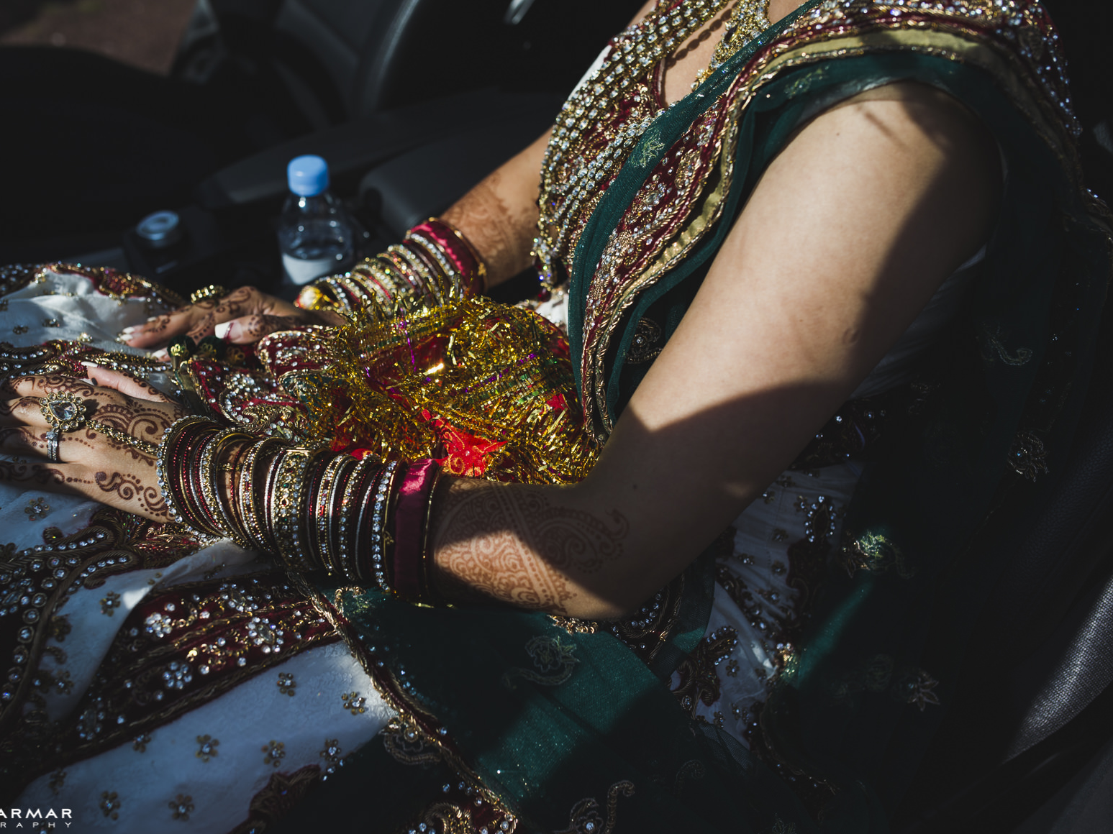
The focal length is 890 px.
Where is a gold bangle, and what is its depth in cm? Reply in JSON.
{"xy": [255, 495], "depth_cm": 43.9}
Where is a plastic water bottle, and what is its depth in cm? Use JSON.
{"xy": [314, 224], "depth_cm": 81.4}
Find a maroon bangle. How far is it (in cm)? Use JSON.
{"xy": [413, 530], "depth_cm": 42.3}
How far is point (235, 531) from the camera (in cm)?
44.9
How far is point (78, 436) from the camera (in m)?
0.467
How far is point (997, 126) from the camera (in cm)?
34.2
